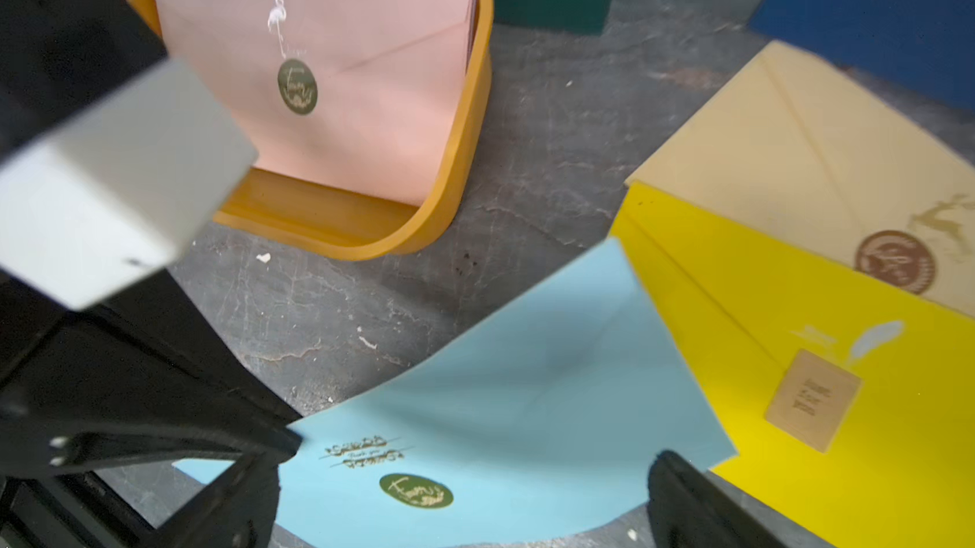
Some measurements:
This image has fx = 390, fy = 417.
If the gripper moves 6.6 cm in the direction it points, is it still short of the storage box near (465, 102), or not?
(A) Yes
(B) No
A
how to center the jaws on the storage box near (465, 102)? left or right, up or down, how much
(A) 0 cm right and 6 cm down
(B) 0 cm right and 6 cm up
B
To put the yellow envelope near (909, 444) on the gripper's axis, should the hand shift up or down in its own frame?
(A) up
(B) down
B
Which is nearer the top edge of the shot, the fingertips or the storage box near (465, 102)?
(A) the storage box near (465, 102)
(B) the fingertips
A
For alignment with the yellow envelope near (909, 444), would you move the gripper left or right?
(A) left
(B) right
B
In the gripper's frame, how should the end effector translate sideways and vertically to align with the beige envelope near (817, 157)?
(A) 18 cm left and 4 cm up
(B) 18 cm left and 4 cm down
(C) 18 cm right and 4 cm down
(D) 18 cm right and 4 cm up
D
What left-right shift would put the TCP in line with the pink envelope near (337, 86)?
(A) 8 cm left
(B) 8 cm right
A
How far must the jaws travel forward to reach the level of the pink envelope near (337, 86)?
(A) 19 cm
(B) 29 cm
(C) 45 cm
A
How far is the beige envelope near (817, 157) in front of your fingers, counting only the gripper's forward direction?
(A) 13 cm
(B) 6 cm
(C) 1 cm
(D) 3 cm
A
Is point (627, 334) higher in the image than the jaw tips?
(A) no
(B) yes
B
